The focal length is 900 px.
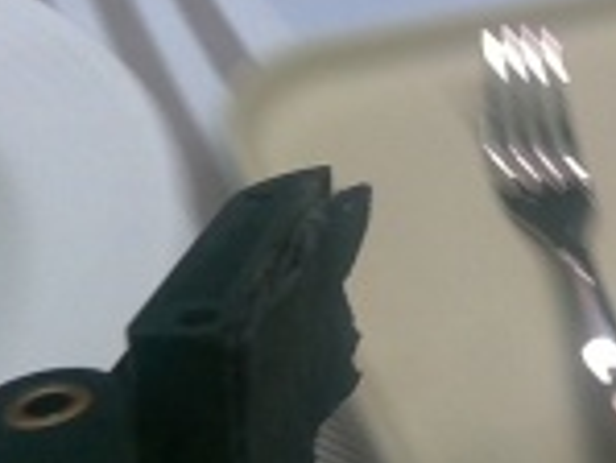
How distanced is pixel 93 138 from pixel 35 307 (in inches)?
1.50

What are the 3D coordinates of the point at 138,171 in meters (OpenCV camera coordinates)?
(-0.031, -0.012, 0.182)

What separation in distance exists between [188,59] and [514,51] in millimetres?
93

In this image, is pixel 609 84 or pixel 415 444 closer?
pixel 415 444

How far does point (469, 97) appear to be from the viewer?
24.4 cm

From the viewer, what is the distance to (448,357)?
186 mm

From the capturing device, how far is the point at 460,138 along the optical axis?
23.2 centimetres

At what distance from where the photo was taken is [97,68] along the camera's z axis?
203 millimetres

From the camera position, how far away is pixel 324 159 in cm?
22.6

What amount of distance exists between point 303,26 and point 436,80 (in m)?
0.047

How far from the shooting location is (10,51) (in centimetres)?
20.9

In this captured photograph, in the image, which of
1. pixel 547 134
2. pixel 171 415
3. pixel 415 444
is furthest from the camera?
pixel 547 134

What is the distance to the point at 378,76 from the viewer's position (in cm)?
24.6

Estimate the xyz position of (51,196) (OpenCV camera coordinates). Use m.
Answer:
(-0.048, -0.007, 0.186)

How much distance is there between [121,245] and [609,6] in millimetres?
173

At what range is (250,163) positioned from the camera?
0.218 m

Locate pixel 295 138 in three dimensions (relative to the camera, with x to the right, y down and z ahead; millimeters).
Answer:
(-2, -24, 231)

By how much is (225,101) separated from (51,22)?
0.041 meters

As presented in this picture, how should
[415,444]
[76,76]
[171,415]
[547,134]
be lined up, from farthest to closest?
[547,134] > [76,76] > [415,444] > [171,415]

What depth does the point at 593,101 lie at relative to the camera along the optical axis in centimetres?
24.4

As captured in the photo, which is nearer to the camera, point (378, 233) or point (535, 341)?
point (535, 341)

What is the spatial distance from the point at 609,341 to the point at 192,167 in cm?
10.9

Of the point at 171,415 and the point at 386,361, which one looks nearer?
the point at 171,415
